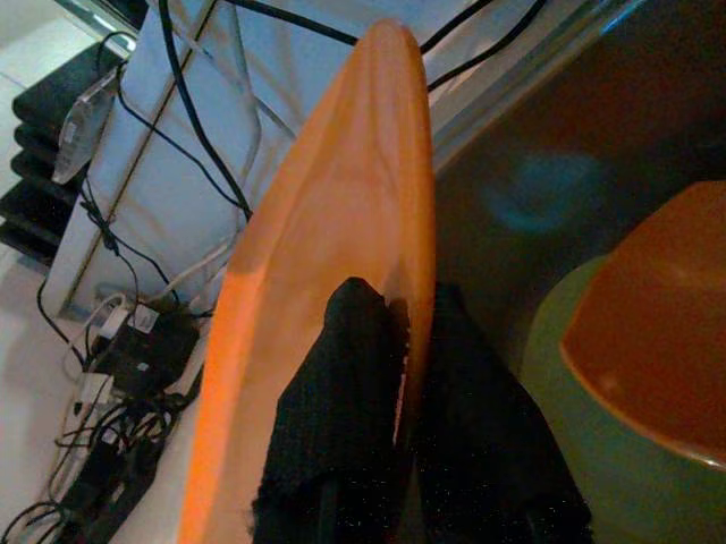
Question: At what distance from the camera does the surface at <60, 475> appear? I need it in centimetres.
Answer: 67.0 centimetres

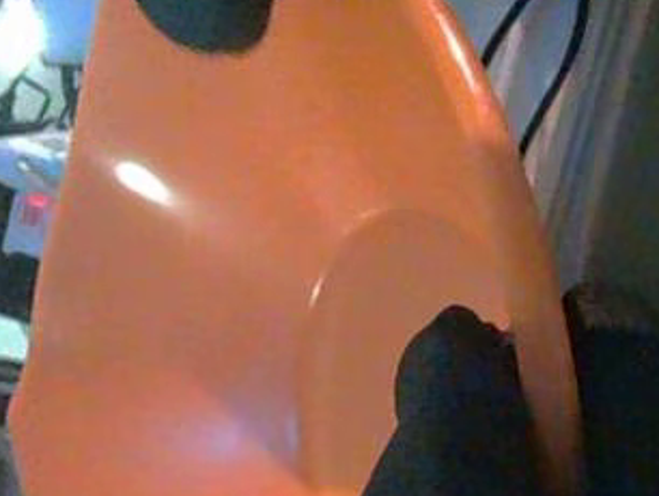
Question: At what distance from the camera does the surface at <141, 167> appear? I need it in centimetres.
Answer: 22.3 centimetres

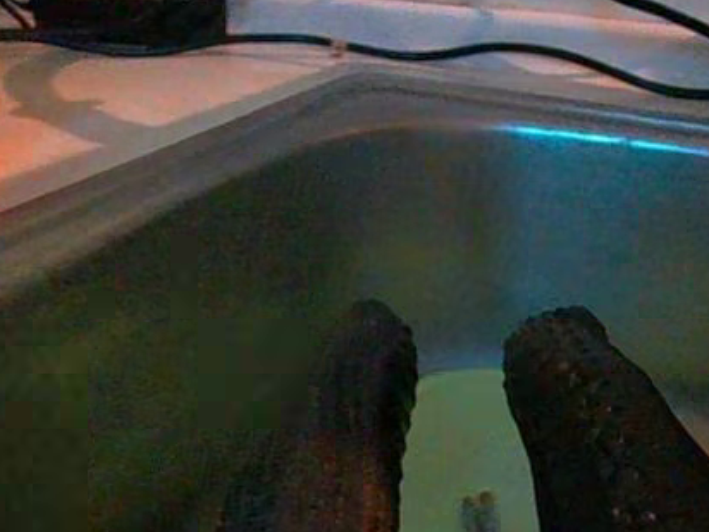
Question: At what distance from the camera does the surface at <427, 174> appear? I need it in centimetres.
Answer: 35.5 centimetres

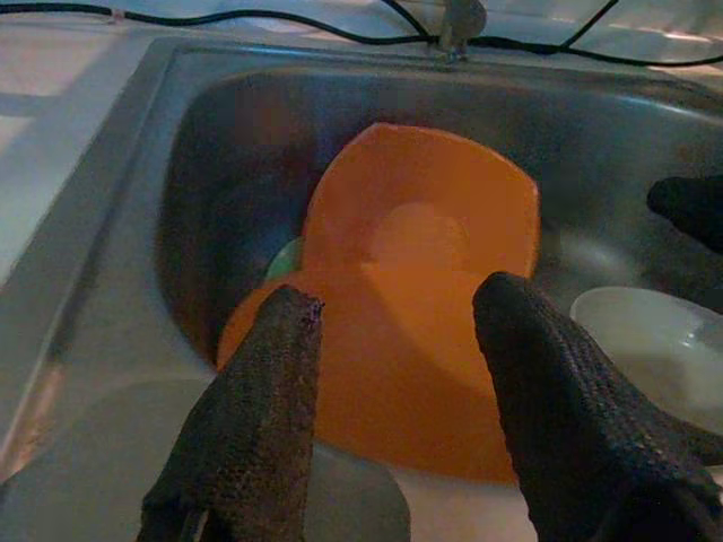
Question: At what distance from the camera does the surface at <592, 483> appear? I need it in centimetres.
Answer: 5.9 centimetres

